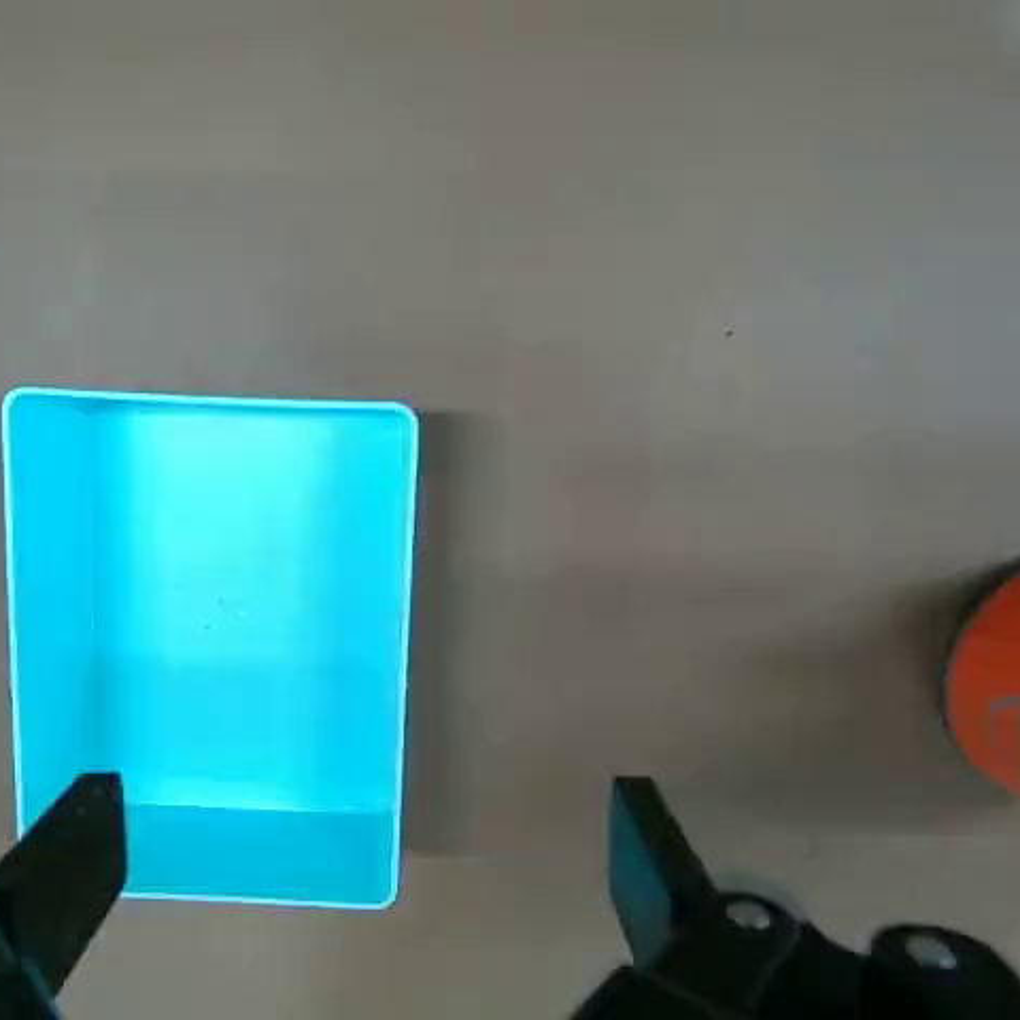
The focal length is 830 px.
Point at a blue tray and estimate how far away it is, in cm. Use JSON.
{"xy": [211, 617], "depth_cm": 59.4}
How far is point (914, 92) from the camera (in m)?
0.534
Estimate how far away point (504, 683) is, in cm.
60.2
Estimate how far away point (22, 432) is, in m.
0.492
